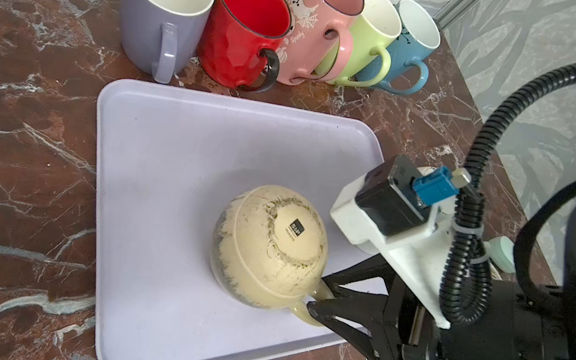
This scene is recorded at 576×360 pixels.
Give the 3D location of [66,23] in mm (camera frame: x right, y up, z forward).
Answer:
(-234, 156, 304)

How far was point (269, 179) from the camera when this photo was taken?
368 millimetres

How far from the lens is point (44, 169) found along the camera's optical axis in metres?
0.239

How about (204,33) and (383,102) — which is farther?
(383,102)

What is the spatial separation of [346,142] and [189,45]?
10.01 inches

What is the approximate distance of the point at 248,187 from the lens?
0.348 m

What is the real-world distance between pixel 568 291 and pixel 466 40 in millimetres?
830

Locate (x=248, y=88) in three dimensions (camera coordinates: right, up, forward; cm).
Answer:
(-4.8, 9.9, 36.6)

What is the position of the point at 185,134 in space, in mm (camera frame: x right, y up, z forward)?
(-113, 46, 328)

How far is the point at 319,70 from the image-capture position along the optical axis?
18.91 inches

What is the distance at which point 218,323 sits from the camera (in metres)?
0.270

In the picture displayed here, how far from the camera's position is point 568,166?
2.283 ft

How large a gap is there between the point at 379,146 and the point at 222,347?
1.142 feet

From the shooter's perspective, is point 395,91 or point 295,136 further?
point 395,91

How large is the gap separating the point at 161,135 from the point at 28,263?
6.40 inches

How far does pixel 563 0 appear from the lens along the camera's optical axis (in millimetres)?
709

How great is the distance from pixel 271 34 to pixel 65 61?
0.226m

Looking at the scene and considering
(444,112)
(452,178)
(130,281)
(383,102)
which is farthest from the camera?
(444,112)

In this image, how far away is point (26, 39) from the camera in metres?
0.274

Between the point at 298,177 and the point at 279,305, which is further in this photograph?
the point at 298,177

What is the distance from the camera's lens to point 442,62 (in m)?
0.755

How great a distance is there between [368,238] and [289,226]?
7.0 cm

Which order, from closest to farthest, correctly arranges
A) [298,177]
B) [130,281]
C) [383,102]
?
[130,281], [298,177], [383,102]
